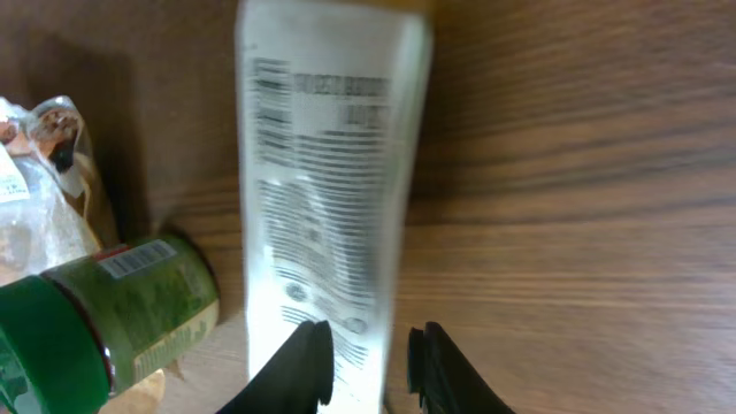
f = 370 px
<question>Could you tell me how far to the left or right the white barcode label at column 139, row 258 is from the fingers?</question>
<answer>Left by 11.1 centimetres</answer>
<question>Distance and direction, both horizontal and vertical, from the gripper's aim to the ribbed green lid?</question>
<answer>Left by 11.6 centimetres, down by 4.6 centimetres</answer>
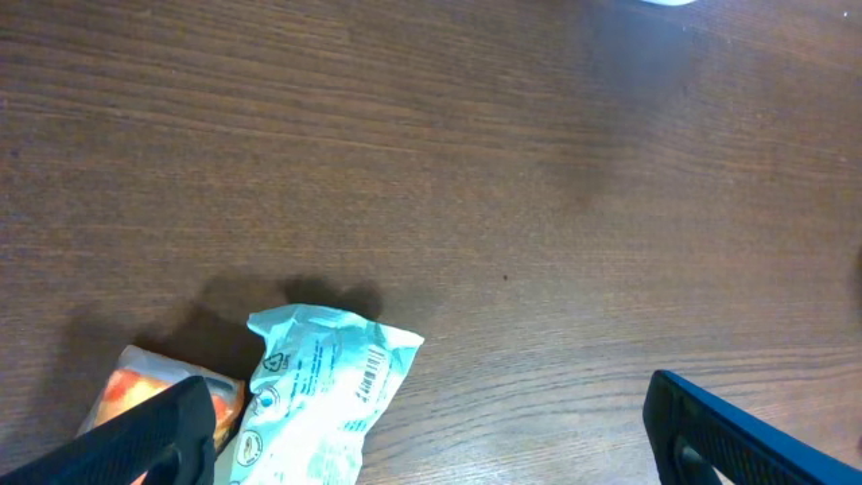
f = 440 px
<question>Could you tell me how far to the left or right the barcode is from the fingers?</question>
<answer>Left by 2.5 centimetres</answer>
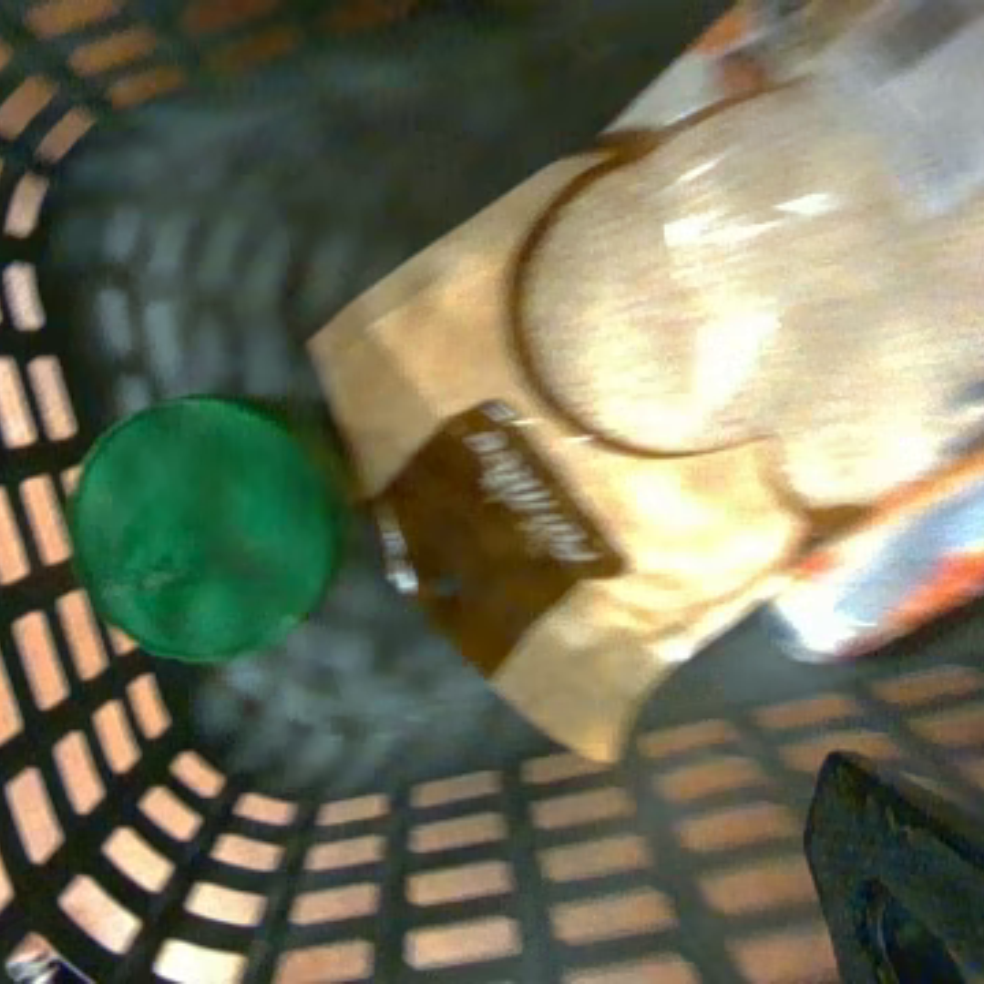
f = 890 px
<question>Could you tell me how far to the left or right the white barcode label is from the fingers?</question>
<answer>Right by 13.0 centimetres</answer>
